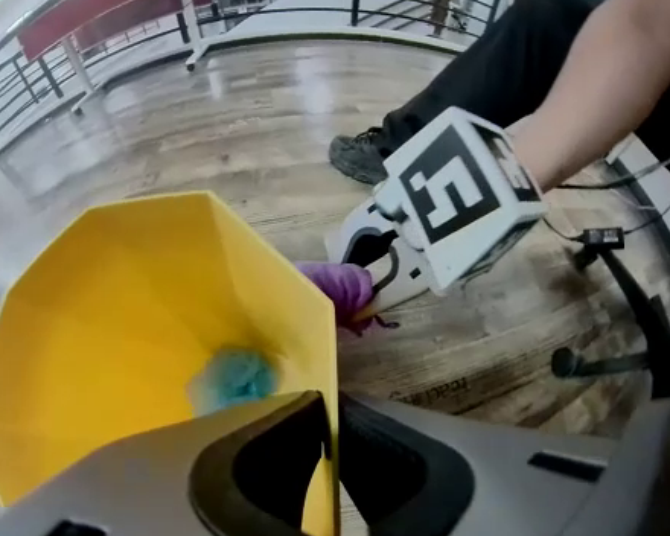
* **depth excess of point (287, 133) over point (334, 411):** 0.557 m.
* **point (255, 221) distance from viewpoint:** 0.464 m.
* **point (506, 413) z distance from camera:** 0.313 m.
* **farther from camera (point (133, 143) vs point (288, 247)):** Point (133, 143).
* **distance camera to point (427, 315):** 0.392 m.
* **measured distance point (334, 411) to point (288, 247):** 0.379 m.
